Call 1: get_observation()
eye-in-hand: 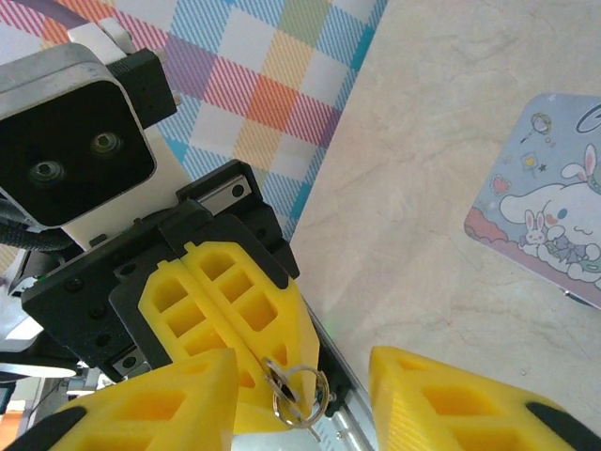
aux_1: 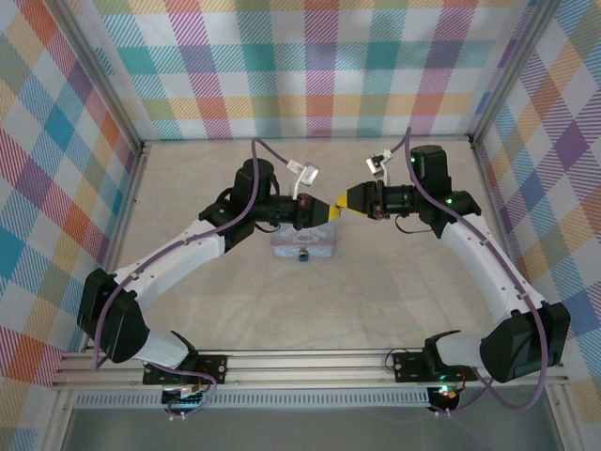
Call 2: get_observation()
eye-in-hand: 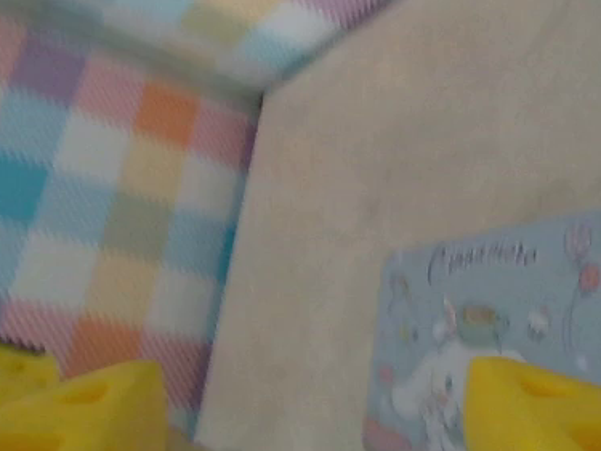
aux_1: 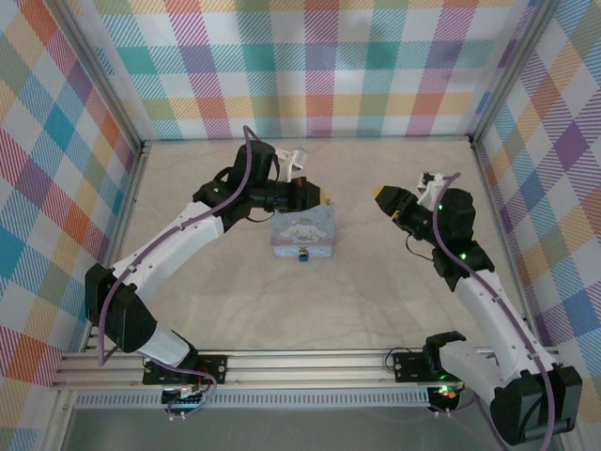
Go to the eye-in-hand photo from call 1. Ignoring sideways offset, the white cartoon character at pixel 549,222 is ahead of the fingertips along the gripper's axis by 6.8 inches.
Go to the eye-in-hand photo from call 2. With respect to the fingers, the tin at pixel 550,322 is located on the right.
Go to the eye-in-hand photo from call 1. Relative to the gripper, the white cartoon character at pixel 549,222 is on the right.
